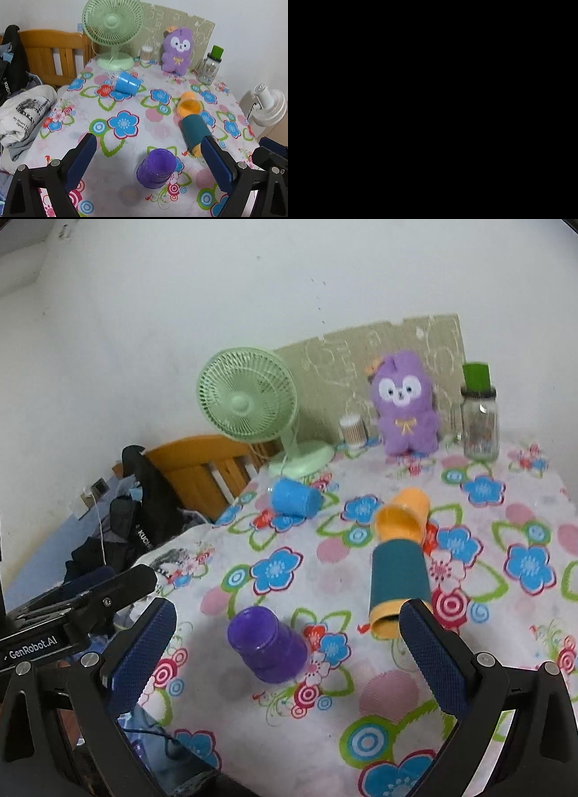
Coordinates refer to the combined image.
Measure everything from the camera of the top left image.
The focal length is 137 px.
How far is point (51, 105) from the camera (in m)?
0.523
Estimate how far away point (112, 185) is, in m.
0.227
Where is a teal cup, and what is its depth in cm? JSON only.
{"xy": [193, 130], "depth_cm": 32.2}
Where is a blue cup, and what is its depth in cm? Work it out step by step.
Location: (128, 83)
Edges: (116, 79), (138, 90)
Span in pixels = sqrt((138 - 116)^2 + (90 - 79)^2) = 25 px
Actual span ≈ 7.6 cm
Depth = focal length * actual span / span in pixels = 137 * 7.6 / 25 = 41.6 cm
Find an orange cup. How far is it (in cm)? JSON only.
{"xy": [189, 107], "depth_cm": 45.0}
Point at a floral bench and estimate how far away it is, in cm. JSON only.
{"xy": [124, 141], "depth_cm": 31.7}
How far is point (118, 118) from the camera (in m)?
0.367
